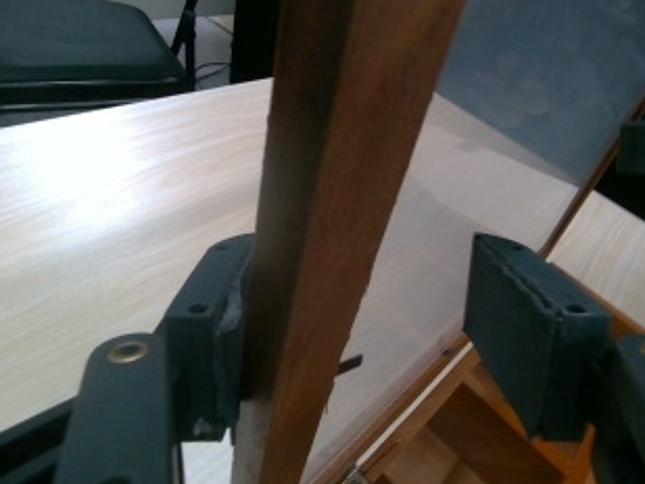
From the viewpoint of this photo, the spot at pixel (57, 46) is 34.6 inches away.
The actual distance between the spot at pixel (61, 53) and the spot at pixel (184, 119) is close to 25.6 inches.
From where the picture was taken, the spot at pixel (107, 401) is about 2.3 inches away.
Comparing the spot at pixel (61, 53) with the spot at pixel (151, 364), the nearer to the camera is the spot at pixel (151, 364).
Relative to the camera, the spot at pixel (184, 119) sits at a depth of 16.0 inches.
